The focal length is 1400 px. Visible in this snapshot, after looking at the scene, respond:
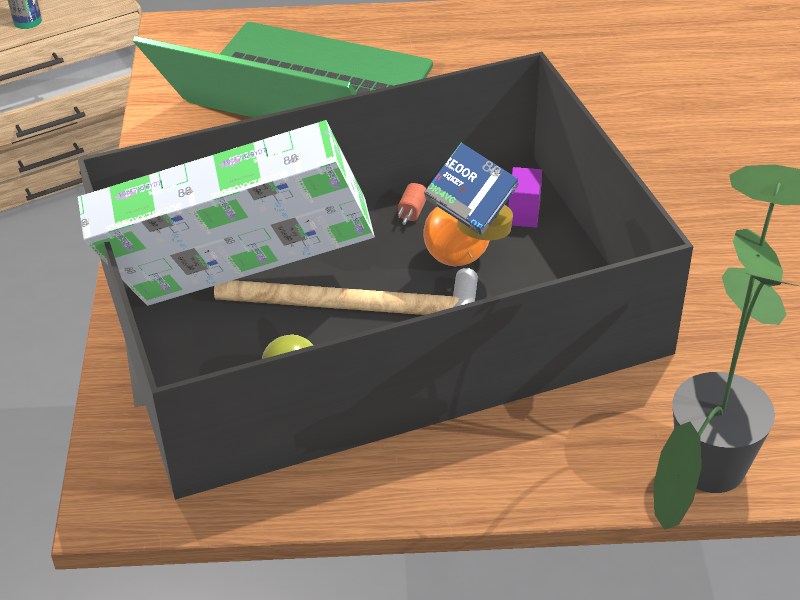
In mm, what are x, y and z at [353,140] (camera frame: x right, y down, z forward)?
(-59, -202, 1771)

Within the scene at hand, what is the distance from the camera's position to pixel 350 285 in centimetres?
172.7

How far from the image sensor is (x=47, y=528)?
8.356ft

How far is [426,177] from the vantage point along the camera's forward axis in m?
1.856

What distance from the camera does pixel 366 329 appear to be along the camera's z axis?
1.672 metres

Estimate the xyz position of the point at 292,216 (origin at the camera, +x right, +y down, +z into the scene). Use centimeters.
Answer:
(-12.2, -9.5, 158.6)

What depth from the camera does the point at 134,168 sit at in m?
1.682

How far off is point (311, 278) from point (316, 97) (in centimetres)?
25.0

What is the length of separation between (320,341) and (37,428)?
124.1 centimetres

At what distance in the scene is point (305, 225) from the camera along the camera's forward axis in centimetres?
161.2

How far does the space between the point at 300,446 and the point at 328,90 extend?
0.502 meters

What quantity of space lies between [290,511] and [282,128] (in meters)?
0.496

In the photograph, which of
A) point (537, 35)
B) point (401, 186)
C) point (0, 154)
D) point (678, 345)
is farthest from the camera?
point (0, 154)

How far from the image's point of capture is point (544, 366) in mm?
1567

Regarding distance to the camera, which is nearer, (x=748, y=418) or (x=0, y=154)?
(x=748, y=418)

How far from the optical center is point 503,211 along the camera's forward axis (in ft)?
5.486

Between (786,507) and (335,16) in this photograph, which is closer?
(786,507)
